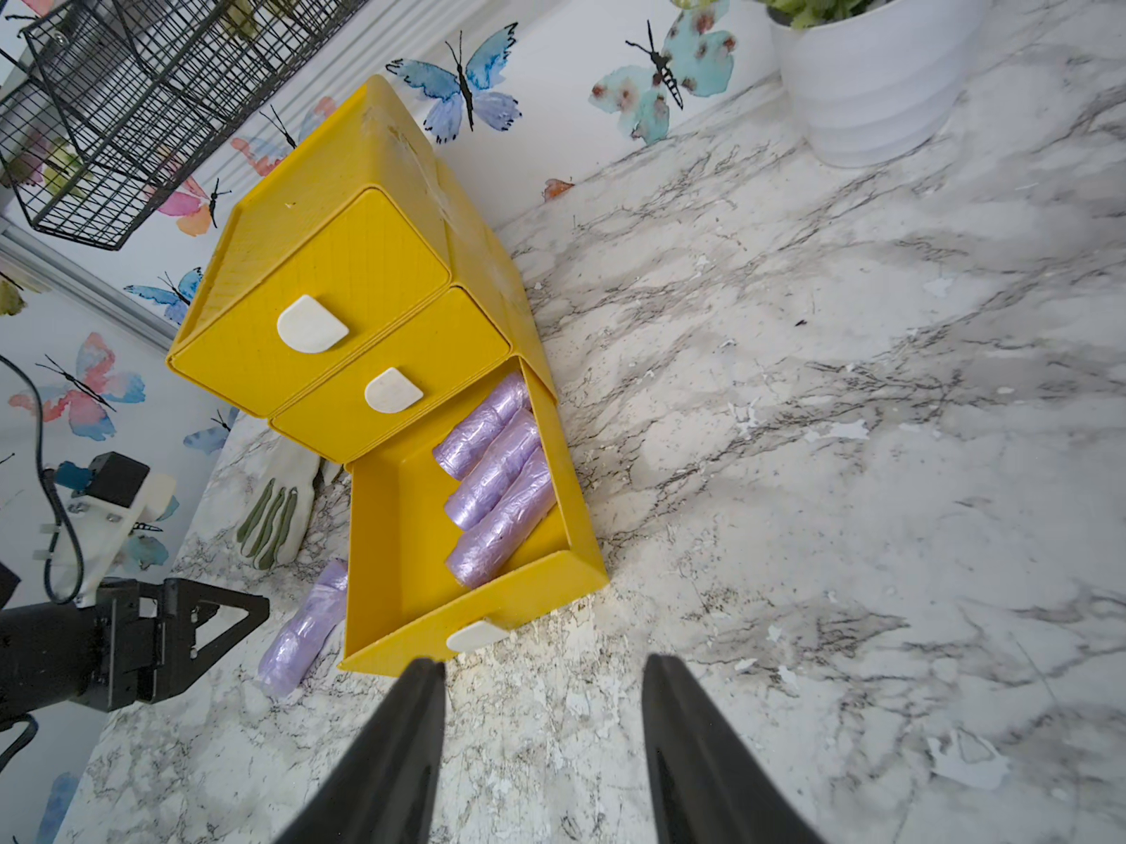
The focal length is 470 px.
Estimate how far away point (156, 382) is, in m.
0.770
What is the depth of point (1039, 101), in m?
0.322
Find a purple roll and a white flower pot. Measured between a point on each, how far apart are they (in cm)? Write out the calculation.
Purple roll: at (496, 537), depth ≈ 34.2 cm
White flower pot: at (872, 72), depth ≈ 30.5 cm
Offset across the image ≈ 37.9 cm
Depth offset = 34.2 - 30.5 = 3.7 cm
Distance = sqrt(offset across the image^2 + depth offset^2) = sqrt(37.9^2 + 3.7^2) = 38.1 cm
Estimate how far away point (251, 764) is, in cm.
41.0
